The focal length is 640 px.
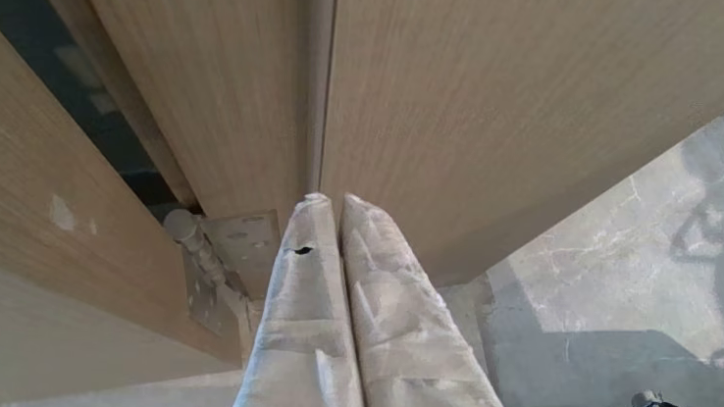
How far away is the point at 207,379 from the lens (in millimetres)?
661

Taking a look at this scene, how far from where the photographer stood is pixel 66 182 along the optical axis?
0.551 feet

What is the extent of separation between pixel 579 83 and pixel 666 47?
2.6 centimetres

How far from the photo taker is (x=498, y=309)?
2.329 ft

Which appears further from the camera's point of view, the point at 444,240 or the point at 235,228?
the point at 444,240

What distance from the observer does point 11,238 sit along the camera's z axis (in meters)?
0.13

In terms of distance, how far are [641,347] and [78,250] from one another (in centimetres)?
67.2

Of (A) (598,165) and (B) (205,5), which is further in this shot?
(A) (598,165)

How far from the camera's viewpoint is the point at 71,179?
0.17 meters

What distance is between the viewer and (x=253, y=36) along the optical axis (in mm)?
183

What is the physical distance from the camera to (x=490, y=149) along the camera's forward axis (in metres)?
0.28

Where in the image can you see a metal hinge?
(217,270)

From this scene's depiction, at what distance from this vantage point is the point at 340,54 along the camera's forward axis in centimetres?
17.6

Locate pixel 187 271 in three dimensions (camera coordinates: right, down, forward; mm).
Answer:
(-98, 38, 350)

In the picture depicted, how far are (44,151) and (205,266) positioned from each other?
0.26 meters

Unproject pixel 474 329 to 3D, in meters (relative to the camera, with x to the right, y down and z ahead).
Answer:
(0.120, 0.137, 0.703)

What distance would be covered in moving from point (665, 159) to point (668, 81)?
59.1 centimetres

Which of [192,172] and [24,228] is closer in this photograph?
[24,228]
